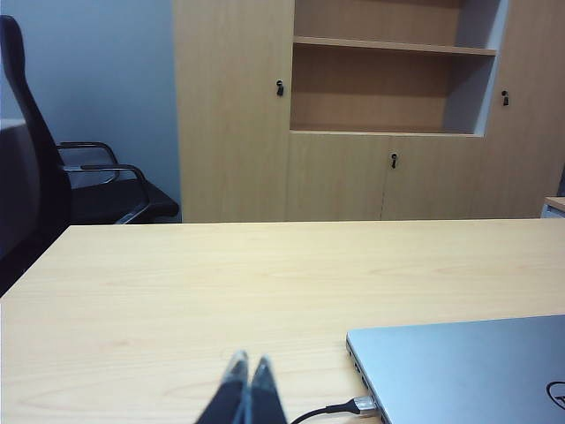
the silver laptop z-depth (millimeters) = 359
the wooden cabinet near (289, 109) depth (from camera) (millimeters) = 1848
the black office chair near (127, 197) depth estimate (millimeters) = 1990
